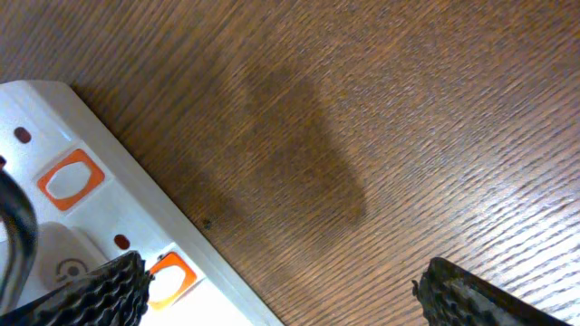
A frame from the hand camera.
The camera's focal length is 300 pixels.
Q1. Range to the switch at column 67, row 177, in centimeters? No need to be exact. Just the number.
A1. 12

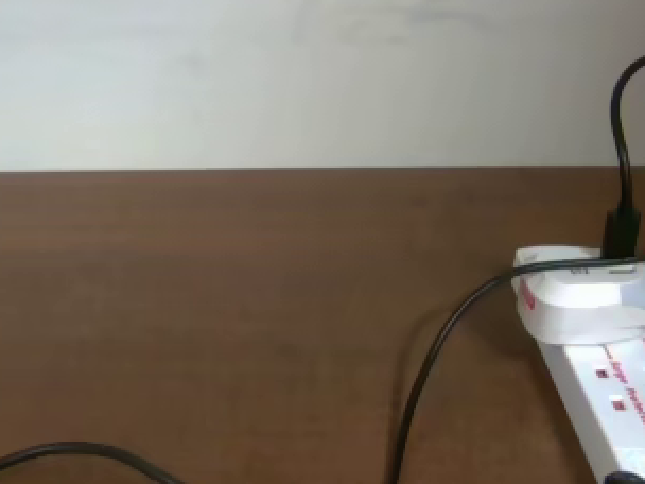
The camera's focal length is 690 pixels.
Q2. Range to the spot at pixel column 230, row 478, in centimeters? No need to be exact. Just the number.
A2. 31

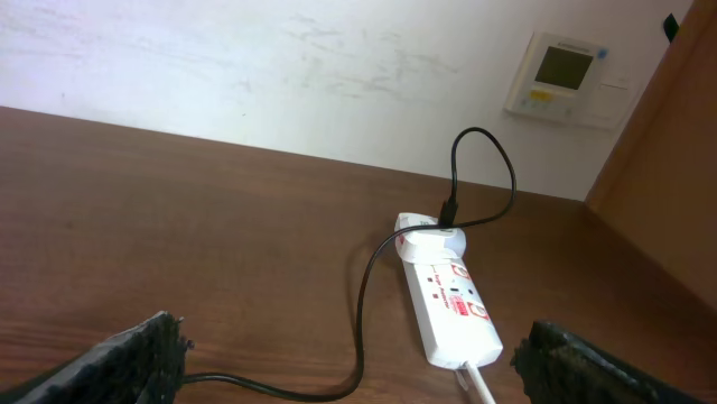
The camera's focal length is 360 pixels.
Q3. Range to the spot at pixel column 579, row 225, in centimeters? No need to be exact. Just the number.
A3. 62

